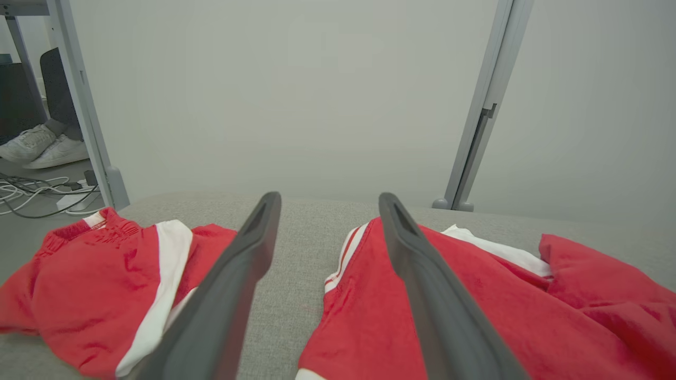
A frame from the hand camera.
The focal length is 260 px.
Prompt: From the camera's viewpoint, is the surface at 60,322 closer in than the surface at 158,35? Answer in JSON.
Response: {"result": true}

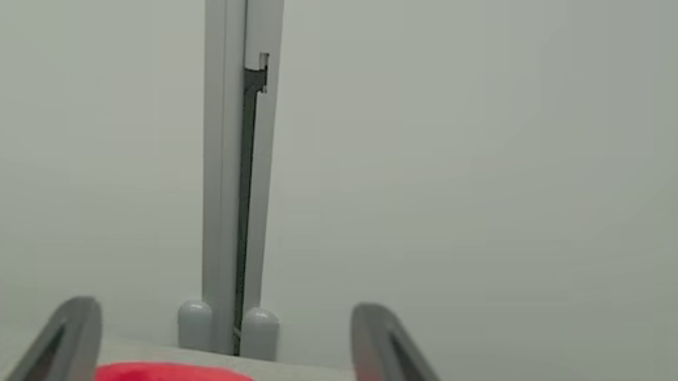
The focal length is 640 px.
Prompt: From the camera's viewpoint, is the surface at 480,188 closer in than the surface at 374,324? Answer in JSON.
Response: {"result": false}

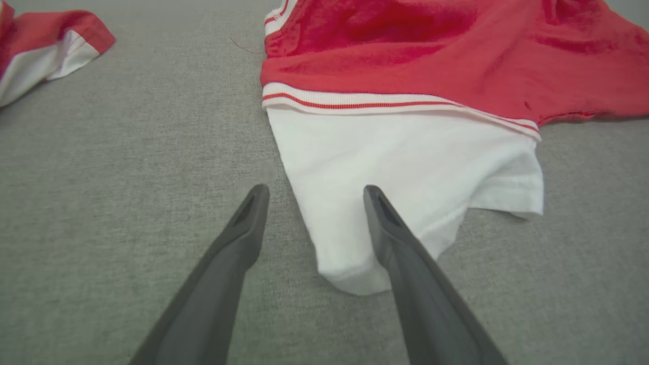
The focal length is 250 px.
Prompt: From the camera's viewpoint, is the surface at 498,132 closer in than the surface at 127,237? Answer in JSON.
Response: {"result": false}

